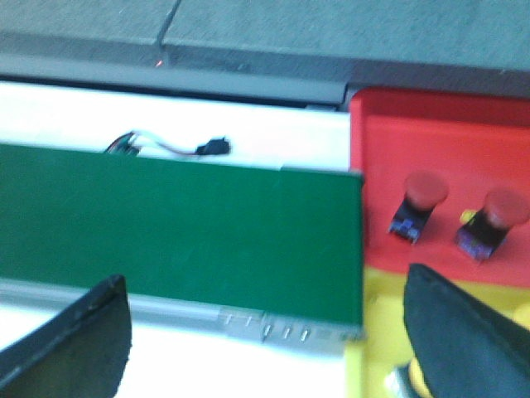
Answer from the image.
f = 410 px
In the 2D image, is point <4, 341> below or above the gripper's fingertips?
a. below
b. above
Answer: a.
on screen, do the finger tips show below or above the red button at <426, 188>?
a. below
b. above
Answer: a.
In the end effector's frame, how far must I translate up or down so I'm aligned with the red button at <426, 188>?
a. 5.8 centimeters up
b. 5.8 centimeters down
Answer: b.
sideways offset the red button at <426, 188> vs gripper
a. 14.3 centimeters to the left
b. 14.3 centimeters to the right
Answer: b.
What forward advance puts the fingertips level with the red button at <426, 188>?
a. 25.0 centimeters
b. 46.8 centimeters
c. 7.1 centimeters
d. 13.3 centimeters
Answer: a.
